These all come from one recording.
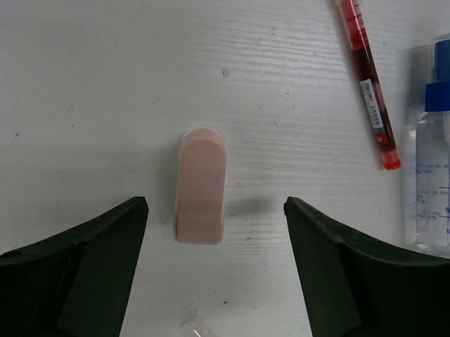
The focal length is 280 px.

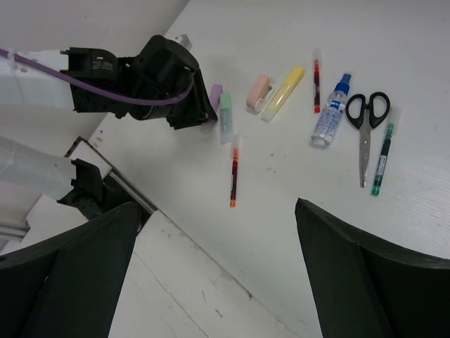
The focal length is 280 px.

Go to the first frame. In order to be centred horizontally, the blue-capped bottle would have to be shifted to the left.
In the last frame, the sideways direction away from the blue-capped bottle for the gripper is left.
